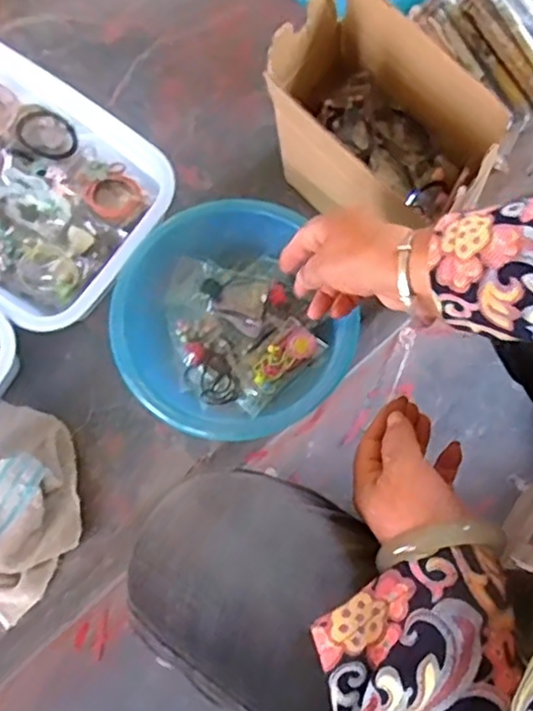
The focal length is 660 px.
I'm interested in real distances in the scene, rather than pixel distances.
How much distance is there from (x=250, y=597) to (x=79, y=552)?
0.35 m

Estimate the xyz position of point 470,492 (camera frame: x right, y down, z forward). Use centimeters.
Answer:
(27.1, 18.1, 82.7)

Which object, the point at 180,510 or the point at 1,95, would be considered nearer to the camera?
the point at 180,510

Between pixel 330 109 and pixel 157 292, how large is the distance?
0.24 m

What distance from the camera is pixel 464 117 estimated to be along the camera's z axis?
21.92 inches

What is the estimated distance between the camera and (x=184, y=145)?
0.76 metres

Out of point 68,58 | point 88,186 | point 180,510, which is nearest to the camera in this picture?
point 180,510

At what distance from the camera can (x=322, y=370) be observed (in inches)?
25.10

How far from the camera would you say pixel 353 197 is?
1.929 ft

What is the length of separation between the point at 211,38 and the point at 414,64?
29.8 centimetres

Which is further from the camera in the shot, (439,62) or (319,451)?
(319,451)

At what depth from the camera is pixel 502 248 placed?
1.221 feet

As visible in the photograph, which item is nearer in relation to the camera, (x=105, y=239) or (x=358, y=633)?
(x=358, y=633)

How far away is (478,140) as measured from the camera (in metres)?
0.56

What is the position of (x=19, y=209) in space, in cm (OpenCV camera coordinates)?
(-23.2, -13.9, 68.6)

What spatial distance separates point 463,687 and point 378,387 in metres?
0.56

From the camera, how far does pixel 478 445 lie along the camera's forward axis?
0.83 metres

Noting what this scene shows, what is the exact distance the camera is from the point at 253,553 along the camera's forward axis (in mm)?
367

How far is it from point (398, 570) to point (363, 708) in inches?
2.83

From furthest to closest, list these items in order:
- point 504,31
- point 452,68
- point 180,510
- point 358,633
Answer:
point 504,31
point 452,68
point 180,510
point 358,633

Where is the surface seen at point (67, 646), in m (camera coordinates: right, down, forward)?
(-0.230, 0.348, 0.802)

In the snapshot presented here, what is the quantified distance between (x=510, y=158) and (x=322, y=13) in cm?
25.2

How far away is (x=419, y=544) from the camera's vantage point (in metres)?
0.35
